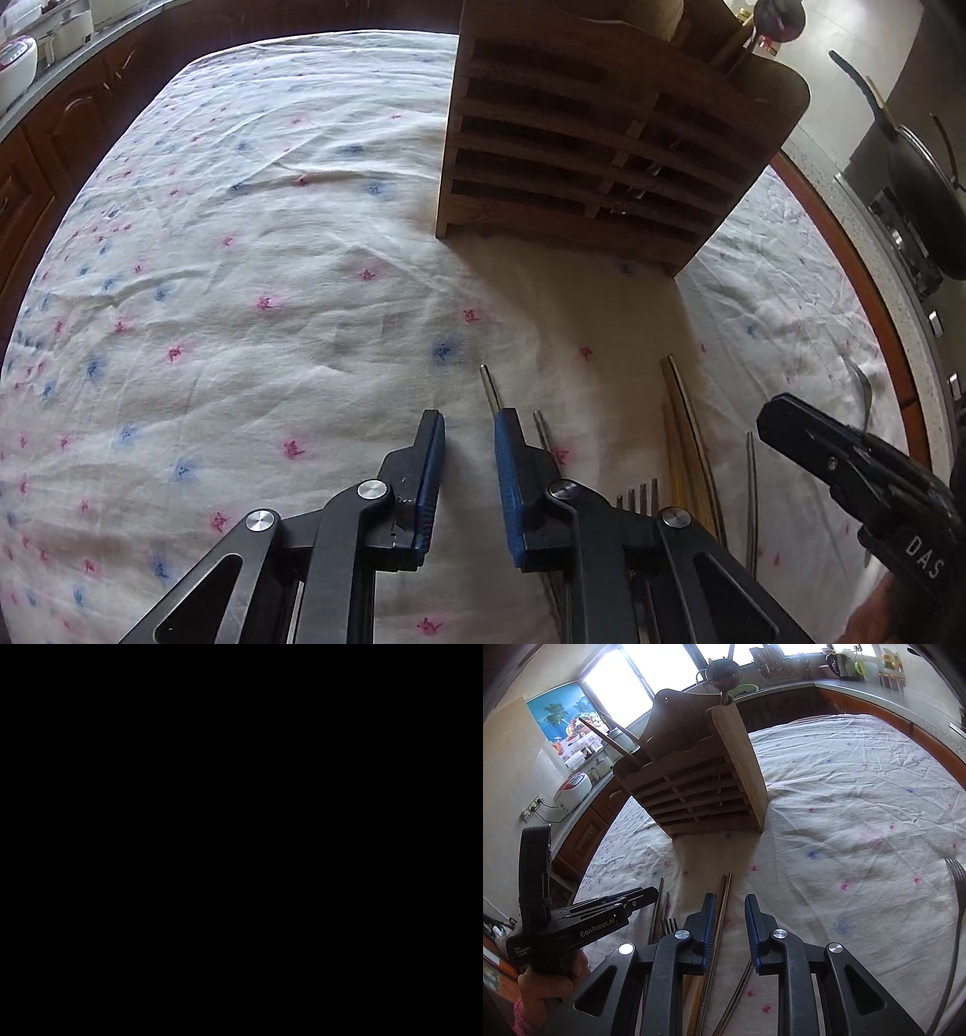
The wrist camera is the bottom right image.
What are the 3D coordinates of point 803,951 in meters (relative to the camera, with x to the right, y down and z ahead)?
(0.031, 0.042, 0.066)

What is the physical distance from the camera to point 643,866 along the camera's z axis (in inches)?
10.12

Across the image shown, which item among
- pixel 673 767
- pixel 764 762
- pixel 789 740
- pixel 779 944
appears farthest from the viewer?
pixel 789 740

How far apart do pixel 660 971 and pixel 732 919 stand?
0.11 m

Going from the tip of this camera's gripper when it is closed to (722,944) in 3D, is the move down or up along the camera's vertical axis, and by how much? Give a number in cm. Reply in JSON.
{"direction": "down", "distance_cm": 4.4}

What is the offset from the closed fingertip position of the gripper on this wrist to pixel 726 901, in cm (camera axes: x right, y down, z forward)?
(-0.3, 1.0, 4.0)

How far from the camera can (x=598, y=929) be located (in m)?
0.11

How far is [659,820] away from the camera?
0.24 metres

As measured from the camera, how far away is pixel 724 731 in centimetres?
12.9

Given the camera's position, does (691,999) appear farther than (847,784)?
No

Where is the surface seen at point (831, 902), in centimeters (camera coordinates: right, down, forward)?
(8.1, 4.1, 12.8)

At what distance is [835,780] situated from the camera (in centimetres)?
20.5

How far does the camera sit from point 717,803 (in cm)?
18.9

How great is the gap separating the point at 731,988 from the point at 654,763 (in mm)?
213

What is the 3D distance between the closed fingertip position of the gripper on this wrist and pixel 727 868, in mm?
65

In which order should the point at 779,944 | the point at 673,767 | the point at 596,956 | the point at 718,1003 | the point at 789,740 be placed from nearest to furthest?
the point at 779,944, the point at 718,1003, the point at 673,767, the point at 596,956, the point at 789,740

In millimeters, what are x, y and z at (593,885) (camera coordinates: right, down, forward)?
(-272, 70, 297)

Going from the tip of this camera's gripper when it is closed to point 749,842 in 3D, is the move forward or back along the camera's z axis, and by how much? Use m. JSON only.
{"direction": "forward", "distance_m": 0.072}

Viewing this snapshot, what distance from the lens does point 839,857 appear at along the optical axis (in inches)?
5.78

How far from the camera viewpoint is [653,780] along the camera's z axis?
18.1cm

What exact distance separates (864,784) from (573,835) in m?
1.18

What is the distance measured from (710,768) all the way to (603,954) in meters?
0.27

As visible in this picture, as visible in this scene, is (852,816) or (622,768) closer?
(852,816)

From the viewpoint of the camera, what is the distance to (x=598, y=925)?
0.11m

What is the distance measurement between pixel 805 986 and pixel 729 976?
0.324 feet

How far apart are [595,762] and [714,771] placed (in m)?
1.60
